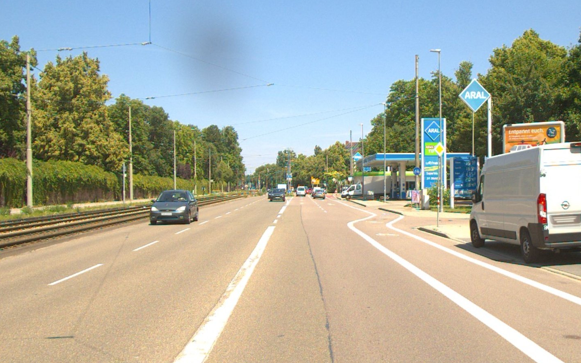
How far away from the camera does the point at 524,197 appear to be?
14459 mm

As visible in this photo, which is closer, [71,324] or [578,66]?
[71,324]

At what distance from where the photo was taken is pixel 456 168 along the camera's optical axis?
44.2 m

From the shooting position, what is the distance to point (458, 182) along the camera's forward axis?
4418cm

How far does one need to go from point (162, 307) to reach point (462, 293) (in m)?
4.30

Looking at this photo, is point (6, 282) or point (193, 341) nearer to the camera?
point (193, 341)

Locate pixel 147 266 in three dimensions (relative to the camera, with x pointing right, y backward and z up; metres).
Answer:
(-2.84, -13.36, -1.63)

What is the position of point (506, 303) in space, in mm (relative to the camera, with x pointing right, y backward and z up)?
(2936, -8747, -1577)

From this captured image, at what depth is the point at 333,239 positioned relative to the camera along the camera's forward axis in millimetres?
19329

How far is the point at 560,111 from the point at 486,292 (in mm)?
35129

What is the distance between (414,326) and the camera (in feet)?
23.7

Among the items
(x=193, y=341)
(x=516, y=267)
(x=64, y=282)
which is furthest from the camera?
(x=516, y=267)

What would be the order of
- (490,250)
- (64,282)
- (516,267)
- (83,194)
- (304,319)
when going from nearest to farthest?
(304,319) < (64,282) < (516,267) < (490,250) < (83,194)

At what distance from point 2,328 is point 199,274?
4.45m

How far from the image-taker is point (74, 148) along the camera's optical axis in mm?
70957

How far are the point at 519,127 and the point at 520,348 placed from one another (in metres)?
37.0

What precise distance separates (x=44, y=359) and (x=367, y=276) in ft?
20.8

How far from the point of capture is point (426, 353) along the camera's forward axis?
6090 millimetres

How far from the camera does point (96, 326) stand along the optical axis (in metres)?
7.50

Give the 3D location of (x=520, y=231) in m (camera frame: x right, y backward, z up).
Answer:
(5.28, -14.82, -1.10)

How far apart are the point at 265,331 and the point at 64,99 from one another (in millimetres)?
70870

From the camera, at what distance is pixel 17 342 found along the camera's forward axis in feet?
22.9

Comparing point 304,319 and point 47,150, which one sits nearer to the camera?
point 304,319
